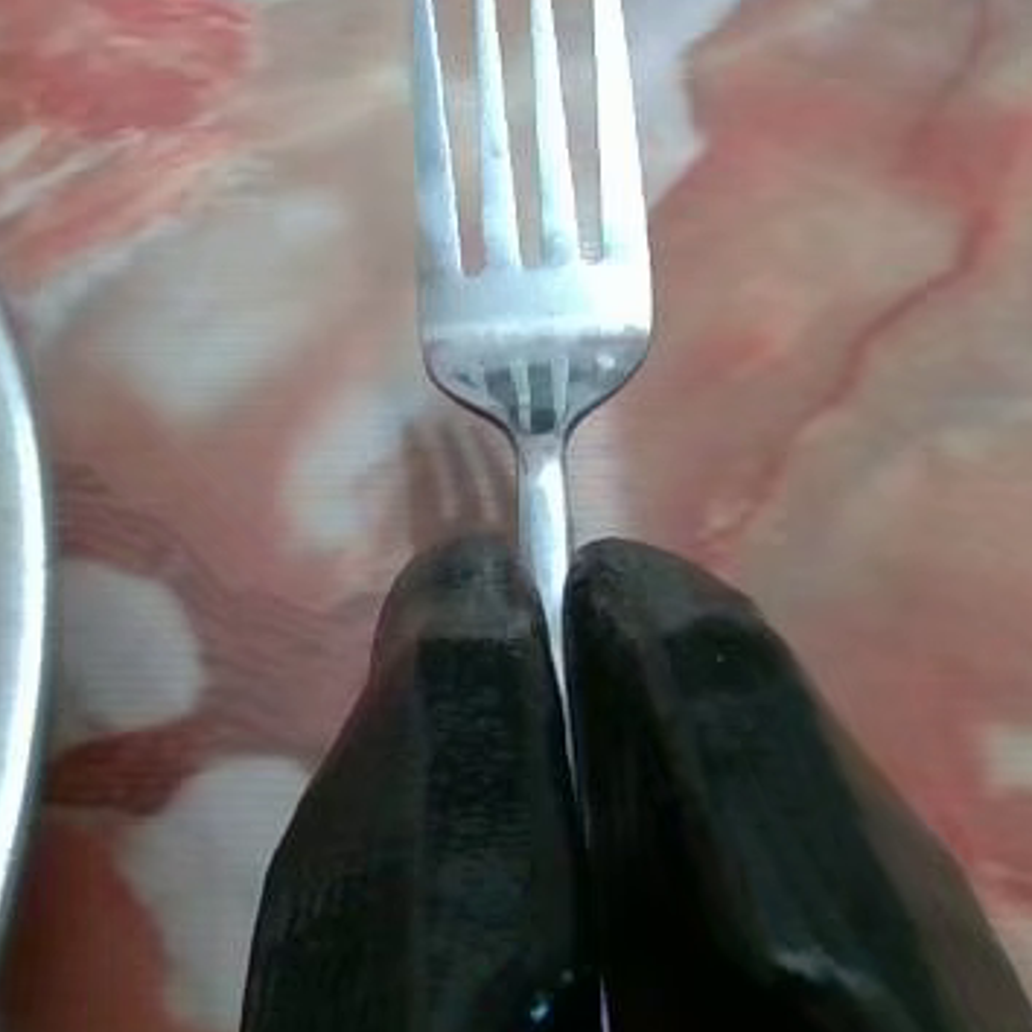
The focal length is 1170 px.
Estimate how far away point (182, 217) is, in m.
0.16
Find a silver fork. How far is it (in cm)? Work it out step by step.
Pixel: (532, 342)
Endpoints: (422, 299), (649, 287)
Span in pixels = sqrt((649 - 422)**2 + (299 - 287)**2) = 227 px
Actual span ~ 2.5 cm
Depth = focal length * actual span / span in pixels = 1170 * 2.5 / 227 = 12.9 cm
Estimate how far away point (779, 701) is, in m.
0.07
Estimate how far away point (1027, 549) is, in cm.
13.1
